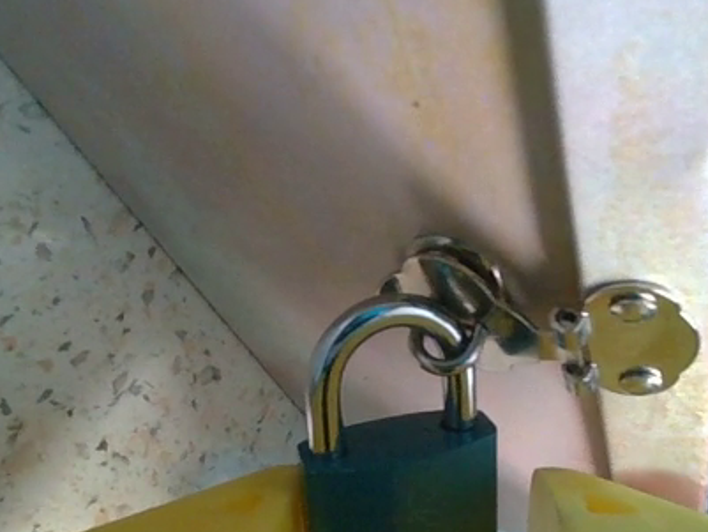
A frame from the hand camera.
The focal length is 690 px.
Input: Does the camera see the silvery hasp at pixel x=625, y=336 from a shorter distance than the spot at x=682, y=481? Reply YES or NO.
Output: YES
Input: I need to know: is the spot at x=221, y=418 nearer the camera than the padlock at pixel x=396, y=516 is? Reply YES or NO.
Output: NO
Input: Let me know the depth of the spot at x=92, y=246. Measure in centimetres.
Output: Looks like 10.5 centimetres.
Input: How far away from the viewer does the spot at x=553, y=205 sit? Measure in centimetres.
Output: Its depth is about 6.4 centimetres.
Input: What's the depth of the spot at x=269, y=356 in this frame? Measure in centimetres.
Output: Depth: 13.6 centimetres.
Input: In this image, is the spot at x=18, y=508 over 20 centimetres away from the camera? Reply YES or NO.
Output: NO
